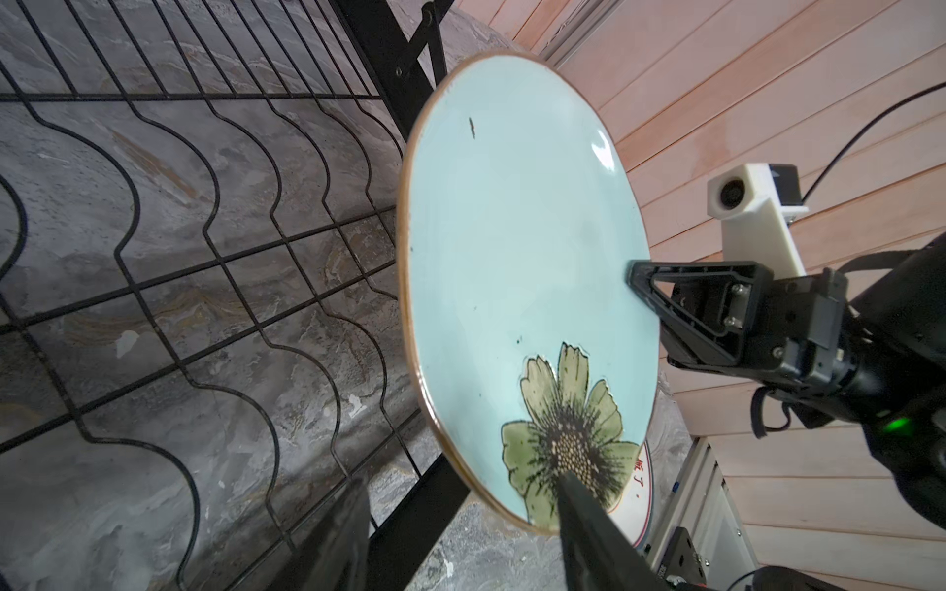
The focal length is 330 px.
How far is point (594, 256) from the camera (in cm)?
19.8
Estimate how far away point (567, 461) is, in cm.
14.7
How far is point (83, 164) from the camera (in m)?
0.167
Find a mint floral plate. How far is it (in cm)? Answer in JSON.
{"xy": [530, 331], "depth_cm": 15.0}
